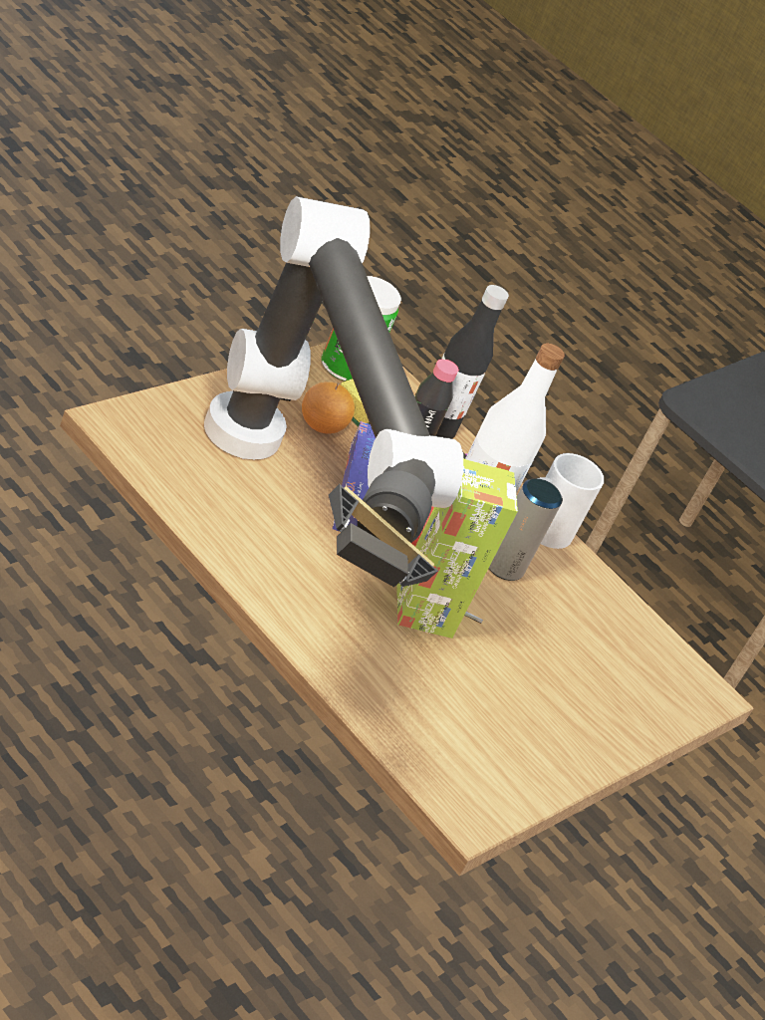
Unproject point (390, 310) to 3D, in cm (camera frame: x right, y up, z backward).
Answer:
(1.1, 26.4, -263.1)

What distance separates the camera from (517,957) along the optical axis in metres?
3.16

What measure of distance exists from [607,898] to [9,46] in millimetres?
2561

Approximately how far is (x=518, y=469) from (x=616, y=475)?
72.37 inches

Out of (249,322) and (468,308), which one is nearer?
(249,322)

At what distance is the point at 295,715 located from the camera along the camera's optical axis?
338.9cm

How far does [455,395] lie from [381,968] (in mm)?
960

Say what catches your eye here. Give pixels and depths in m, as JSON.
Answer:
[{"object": "bottle", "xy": [471, 357], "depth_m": 2.586}, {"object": "can", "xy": [526, 528], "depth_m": 2.442}]

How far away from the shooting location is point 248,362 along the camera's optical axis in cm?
241.8

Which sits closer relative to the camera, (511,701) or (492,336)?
(511,701)

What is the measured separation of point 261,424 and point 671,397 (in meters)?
1.36

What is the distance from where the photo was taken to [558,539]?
2574mm

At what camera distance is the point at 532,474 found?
163.02 inches

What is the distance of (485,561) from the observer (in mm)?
2304

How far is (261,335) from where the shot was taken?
7.919 ft

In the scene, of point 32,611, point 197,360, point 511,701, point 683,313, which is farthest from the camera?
point 683,313

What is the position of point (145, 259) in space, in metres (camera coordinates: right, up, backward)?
(-0.505, 0.535, -4.244)

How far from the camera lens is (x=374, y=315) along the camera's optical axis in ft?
7.38
